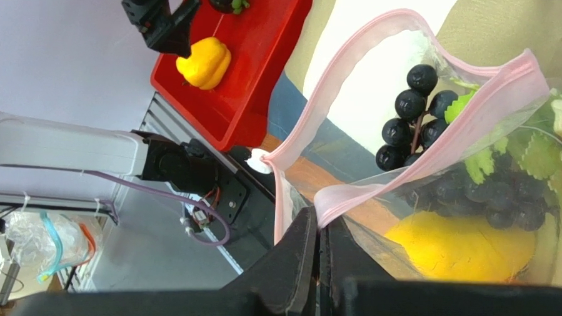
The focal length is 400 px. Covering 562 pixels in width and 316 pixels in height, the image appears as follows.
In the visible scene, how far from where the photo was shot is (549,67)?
26.3cm

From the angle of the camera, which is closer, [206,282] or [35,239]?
[206,282]

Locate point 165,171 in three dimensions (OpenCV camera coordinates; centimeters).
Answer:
(-17.0, 2.0, 62.1)

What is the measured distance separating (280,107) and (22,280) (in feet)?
4.31

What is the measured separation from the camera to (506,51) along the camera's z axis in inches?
10.64

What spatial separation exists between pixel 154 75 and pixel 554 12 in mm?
664

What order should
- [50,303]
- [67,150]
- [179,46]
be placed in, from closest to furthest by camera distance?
[50,303]
[67,150]
[179,46]

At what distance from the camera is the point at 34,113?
2.642ft

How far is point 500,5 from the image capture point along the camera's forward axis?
271 mm

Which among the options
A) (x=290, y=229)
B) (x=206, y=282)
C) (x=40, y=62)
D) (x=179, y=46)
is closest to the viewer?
(x=290, y=229)

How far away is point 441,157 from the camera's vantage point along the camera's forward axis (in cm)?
13.3

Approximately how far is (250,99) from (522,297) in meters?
0.56

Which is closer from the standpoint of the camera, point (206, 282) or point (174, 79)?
point (206, 282)

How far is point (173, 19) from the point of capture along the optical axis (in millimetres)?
572

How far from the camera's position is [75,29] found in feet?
2.52

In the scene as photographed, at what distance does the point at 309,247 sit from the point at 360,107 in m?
0.28

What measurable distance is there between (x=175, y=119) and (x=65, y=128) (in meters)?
0.32

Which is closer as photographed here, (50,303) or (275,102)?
(50,303)

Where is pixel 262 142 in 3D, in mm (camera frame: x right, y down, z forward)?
(-27, -25, 646)

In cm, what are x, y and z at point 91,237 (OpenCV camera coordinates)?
(-43.8, 18.5, 97.4)

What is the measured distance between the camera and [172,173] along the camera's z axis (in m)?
0.63

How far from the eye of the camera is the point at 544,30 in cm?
25.9

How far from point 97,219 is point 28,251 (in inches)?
7.96
